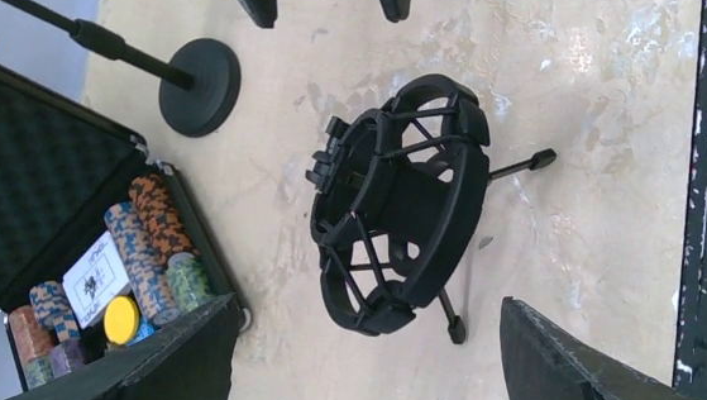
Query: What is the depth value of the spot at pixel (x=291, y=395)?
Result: The spot at pixel (x=291, y=395) sits about 49.4 centimetres away.
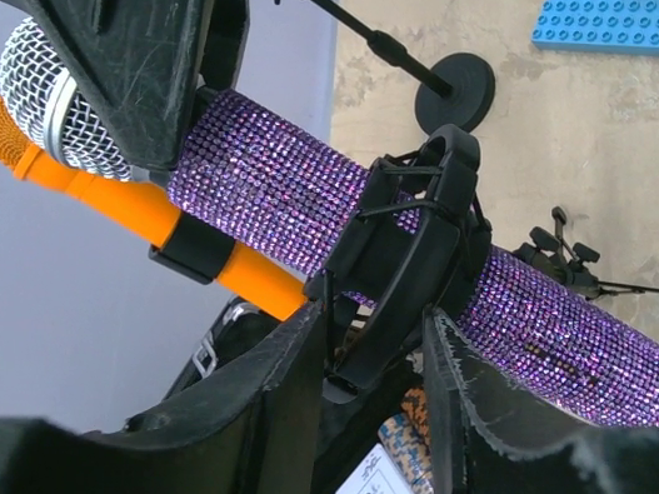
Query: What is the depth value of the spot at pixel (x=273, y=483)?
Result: The spot at pixel (x=273, y=483) sits about 9.2 centimetres away.
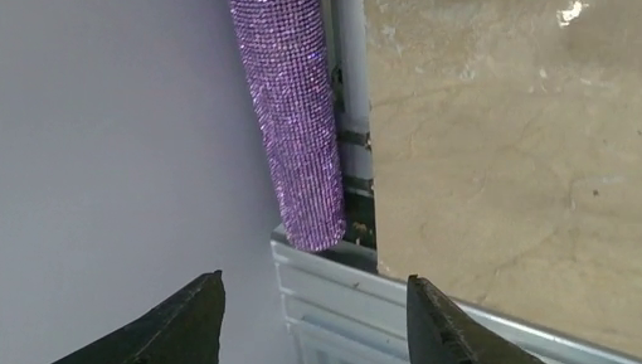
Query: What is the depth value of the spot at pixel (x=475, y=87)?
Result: The spot at pixel (x=475, y=87) sits about 21.8 centimetres away.
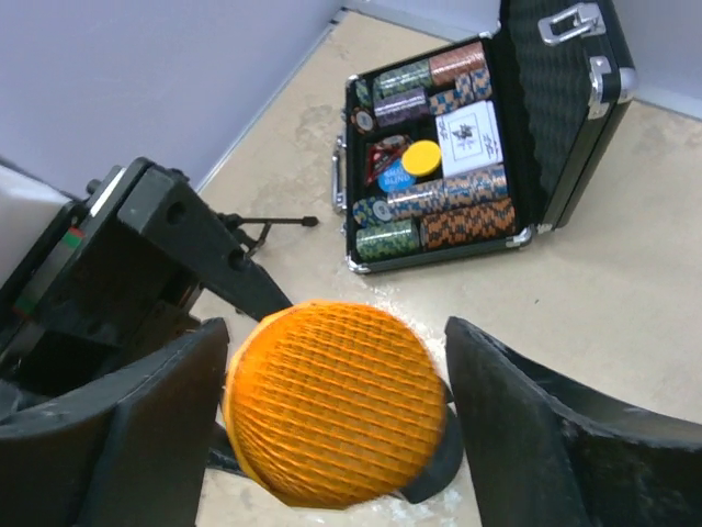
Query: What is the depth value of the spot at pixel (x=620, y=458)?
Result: The spot at pixel (x=620, y=458) sits about 6.2 centimetres away.
